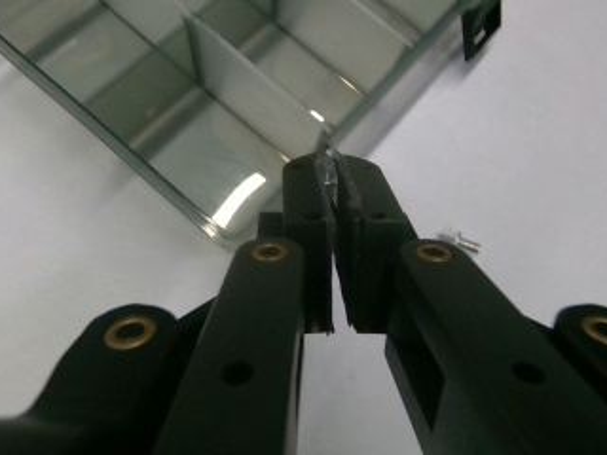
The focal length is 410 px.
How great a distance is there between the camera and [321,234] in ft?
0.272

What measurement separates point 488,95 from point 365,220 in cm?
15.8

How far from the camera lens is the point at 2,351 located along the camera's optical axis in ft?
0.473

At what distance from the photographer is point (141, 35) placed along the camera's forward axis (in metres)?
0.182

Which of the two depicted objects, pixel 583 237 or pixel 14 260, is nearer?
pixel 14 260

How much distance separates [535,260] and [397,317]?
0.132m

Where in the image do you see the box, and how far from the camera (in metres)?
(215, 86), 0.171 metres

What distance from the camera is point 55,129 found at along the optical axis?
167 mm

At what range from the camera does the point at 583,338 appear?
5.8cm

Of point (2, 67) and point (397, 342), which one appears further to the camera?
point (2, 67)

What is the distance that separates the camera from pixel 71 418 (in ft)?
0.153

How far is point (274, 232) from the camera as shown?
3.65 inches

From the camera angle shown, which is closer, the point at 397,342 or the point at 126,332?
the point at 126,332

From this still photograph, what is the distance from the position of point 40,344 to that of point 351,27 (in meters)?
0.167

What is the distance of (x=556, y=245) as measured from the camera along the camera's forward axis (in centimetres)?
18.6

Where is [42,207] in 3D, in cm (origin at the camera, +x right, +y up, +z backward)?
(-10.1, 0.8, -15.9)

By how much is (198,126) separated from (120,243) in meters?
0.058

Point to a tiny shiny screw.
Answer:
[329,163]

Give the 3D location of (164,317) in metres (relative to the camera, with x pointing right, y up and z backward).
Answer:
(-0.022, -0.014, -0.064)
